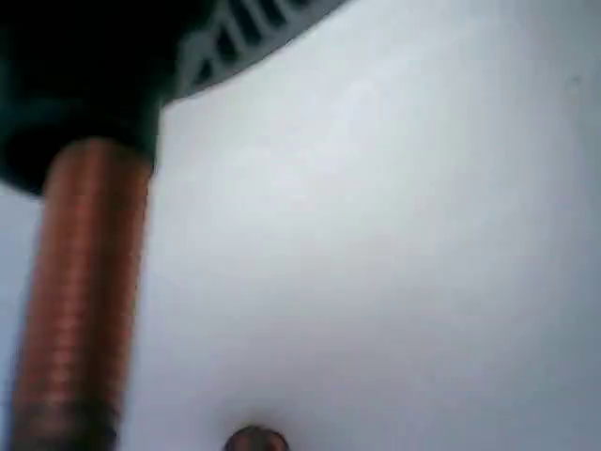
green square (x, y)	Not in frame
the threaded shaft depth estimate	8 cm
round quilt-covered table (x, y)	Not in frame
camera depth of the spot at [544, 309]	31 cm
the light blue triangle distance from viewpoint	Light blue triangle not visible
